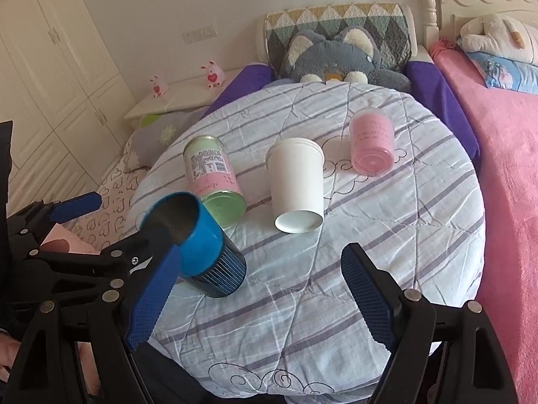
With the pink cup at column 371, row 127 as the goal, is the required motion of the blue tin cup at column 214, row 264 to the left or to the right in the image?
right
The white paper cup at column 296, row 159 stays where it is. Does the blue tin cup at column 214, row 264 need to be moved left or right to reach it?
right
Toward the grey plush cat: must the blue tin cup at column 214, row 264 shift left or right in the frame?
right
